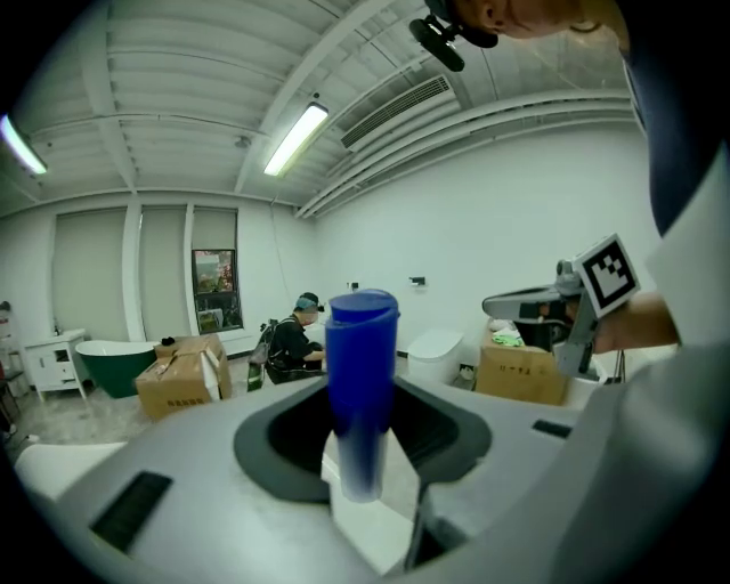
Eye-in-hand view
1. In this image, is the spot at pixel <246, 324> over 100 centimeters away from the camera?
yes
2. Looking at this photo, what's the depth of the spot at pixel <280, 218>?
I'd say 293.9 centimeters.
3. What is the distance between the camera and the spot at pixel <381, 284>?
Around 241.0 centimeters.
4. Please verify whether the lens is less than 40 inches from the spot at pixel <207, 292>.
no
